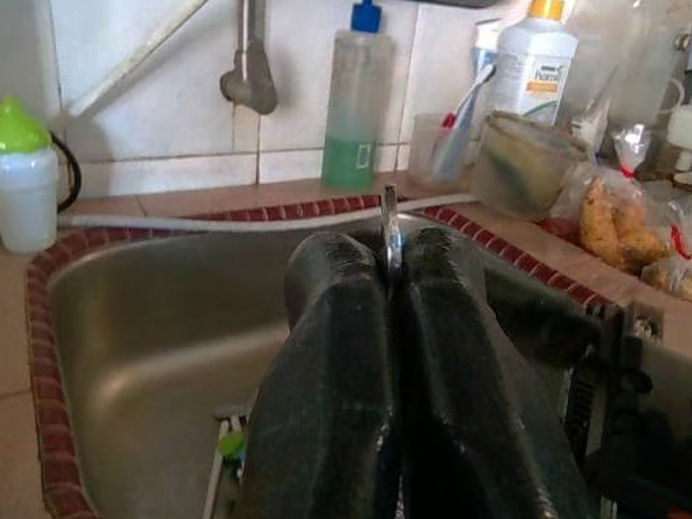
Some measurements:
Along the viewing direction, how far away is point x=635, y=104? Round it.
around 0.79 m
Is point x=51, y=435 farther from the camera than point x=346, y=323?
yes
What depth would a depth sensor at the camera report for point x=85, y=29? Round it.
around 0.47 m
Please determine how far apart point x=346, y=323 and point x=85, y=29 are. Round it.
around 0.51 m
